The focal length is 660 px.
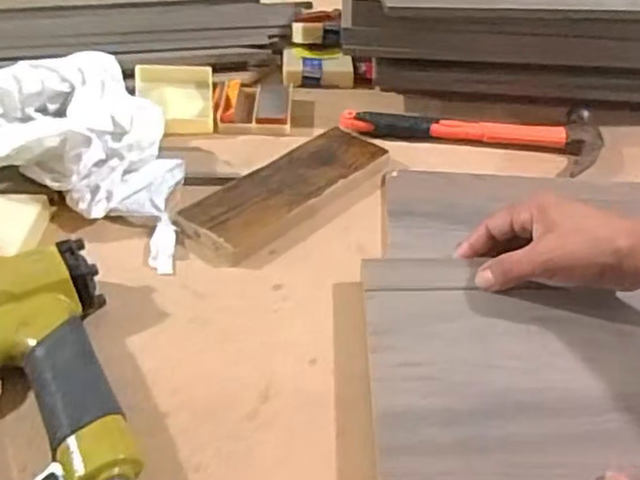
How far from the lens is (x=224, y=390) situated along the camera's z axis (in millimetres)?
408

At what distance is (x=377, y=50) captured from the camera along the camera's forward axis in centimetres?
61.1

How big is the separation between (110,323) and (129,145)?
0.466ft

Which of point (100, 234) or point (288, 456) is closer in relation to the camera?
point (288, 456)

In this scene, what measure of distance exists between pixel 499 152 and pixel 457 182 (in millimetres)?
76

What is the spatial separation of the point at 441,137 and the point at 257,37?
23.3 cm

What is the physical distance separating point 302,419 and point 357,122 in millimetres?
312

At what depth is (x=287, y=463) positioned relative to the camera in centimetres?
37.0

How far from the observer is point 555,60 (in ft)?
2.022

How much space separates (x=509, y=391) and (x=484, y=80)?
36.8 cm

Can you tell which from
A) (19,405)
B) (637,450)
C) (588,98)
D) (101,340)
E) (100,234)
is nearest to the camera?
(637,450)

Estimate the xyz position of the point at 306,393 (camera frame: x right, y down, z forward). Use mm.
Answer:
(-7, 93, 407)

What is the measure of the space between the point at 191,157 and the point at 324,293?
0.194m

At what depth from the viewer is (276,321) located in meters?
0.451

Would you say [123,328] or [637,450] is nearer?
[637,450]

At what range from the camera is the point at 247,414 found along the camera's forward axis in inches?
15.59

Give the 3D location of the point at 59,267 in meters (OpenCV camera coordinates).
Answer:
(-0.159, 0.017, 0.430)

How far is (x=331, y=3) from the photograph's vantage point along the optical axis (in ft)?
2.839

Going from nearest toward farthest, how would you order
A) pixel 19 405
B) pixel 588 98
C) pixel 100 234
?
pixel 19 405 < pixel 100 234 < pixel 588 98

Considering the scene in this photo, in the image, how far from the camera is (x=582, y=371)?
0.383 m

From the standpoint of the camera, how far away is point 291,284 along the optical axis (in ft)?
1.560

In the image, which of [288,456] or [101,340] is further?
[101,340]

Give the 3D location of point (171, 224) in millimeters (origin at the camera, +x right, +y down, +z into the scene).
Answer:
(-109, -12, 508)
